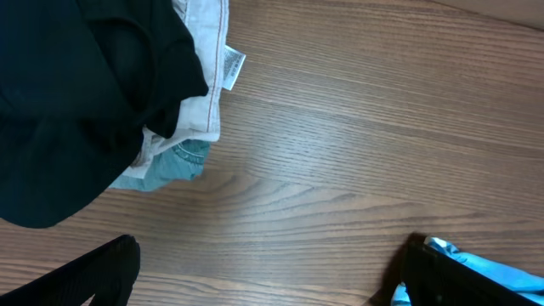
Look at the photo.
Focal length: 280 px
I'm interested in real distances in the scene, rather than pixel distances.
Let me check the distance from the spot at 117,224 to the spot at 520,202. ~51.6 centimeters
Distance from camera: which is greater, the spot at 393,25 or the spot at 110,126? the spot at 393,25
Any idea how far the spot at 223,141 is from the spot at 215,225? ~9.7 centimeters
